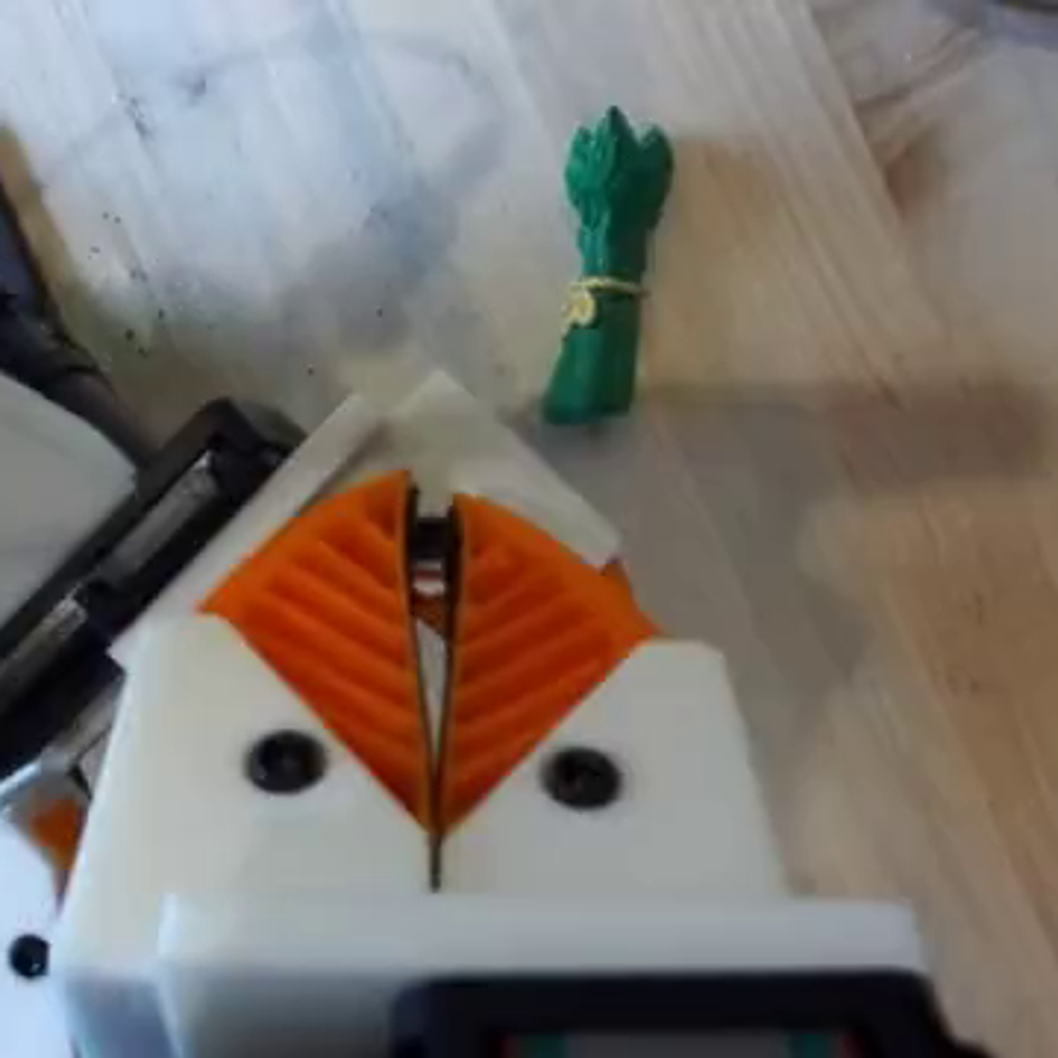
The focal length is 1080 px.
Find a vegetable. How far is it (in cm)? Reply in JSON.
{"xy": [606, 265], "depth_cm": 35.4}
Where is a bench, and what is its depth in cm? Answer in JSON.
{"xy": [865, 559], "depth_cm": 36.3}
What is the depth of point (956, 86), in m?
0.346
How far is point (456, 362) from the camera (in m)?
0.388
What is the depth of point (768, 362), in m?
0.365
